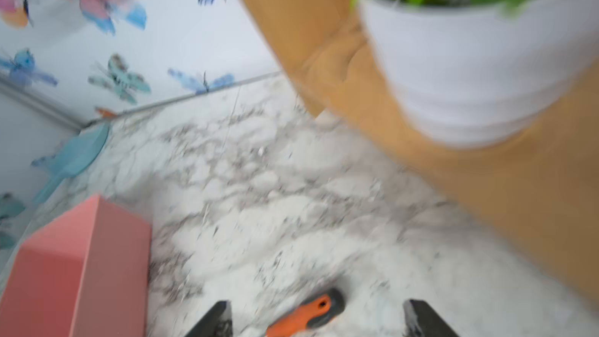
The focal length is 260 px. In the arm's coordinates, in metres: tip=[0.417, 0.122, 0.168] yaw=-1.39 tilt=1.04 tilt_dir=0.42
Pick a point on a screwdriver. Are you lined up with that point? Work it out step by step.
Screwdriver: pixel (323, 306)
Where the gripper would land if lowered vertically: (383, 328)
Offset right in the picture ≈ -0.046 m
Offset up in the picture ≈ 0.016 m
Picture right, in the arm's axes = (cos(yaw), sin(yaw)) = (cos(-1.39), sin(-1.39)) = (0.180, -0.984)
Picture up, in the arm's axes = (-sin(yaw), cos(yaw)) = (0.984, 0.180)
Move = offset right × picture right + offset up × picture up = -0.046 × (0.180, -0.984) + 0.016 × (0.984, 0.180) = (0.007, 0.048) m
Goal = tip + move = (0.417, 0.122) + (0.007, 0.048) = (0.424, 0.170) m
Length of the move = √(0.007² + 0.048²) = 0.049 m
Lined up (within 0.02 m)? 0.049 ≥ 0.02, so no
